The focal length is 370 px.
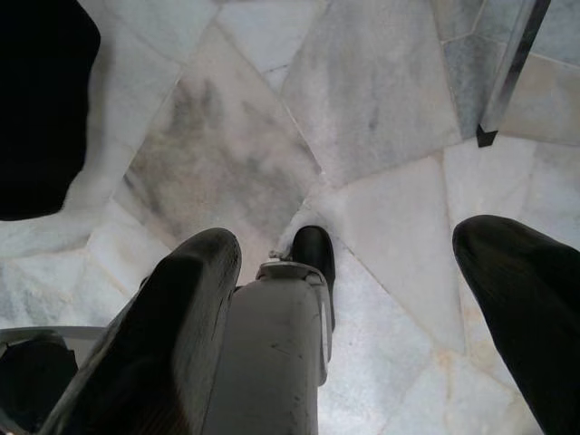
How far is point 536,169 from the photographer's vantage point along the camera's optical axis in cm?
59.0

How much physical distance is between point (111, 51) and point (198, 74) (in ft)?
0.557

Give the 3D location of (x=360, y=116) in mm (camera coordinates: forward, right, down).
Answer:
(611, 114, -162)

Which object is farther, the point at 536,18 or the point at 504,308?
the point at 536,18

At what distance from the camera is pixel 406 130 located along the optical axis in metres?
0.605

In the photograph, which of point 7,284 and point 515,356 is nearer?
point 515,356

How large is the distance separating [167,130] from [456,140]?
493 millimetres

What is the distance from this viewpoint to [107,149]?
660 millimetres

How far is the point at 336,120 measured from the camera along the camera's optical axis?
615 mm

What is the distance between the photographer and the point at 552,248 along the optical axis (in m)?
0.071

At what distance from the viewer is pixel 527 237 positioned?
0.256 feet

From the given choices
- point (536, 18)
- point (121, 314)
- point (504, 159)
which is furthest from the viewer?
point (504, 159)

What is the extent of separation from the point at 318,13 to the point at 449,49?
223 mm

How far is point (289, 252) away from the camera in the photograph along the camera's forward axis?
62.9 cm

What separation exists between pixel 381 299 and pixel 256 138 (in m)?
0.348

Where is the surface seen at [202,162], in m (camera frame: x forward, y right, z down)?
(0.641, -0.157, -0.089)

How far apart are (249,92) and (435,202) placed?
364 mm

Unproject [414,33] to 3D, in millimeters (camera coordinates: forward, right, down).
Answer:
(597, 201, -295)

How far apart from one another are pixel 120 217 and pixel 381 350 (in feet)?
1.699

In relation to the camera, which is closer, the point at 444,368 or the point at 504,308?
the point at 504,308

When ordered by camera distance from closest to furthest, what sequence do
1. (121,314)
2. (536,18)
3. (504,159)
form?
(121,314) → (536,18) → (504,159)

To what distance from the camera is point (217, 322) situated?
0.081 metres

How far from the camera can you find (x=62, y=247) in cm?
67.7
